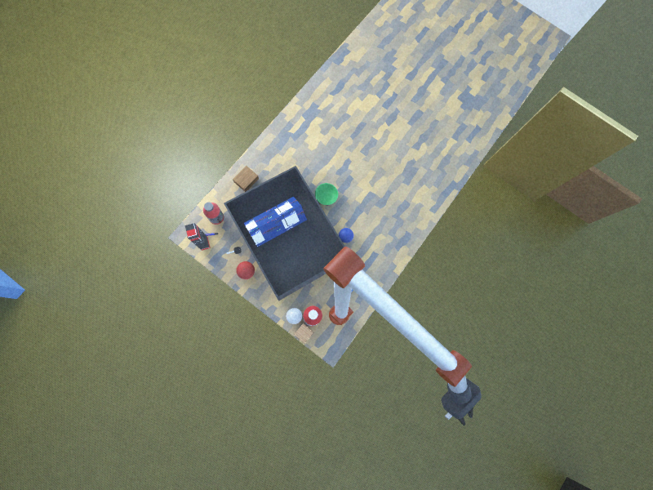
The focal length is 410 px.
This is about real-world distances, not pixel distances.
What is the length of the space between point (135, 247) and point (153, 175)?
0.452m

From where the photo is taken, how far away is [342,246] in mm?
1463

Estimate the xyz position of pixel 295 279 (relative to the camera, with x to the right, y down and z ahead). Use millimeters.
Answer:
(-113, 128, 1491)

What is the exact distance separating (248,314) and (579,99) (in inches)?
76.25

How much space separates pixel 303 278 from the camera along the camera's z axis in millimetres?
1493

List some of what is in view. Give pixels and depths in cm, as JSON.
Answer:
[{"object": "cube", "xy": [304, 333], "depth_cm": 140.4}, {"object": "bowl", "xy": [326, 193], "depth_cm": 157.2}, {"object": "box", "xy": [197, 236], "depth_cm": 132.9}, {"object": "ball", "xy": [346, 235], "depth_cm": 148.5}]

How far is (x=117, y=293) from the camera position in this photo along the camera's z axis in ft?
7.457

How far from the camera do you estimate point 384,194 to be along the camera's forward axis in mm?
1589

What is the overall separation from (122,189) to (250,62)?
114.6 centimetres

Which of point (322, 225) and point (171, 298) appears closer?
point (322, 225)

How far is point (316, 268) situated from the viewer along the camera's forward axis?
150.5 centimetres

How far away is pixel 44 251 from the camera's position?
230.4 cm

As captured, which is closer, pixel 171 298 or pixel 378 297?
pixel 378 297

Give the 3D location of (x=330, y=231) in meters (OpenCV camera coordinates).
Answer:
(0.017, -0.050, 1.515)

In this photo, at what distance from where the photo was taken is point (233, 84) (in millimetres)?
2609

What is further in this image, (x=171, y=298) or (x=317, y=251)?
(x=171, y=298)

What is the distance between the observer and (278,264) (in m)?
1.500

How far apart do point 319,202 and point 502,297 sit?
4.733ft
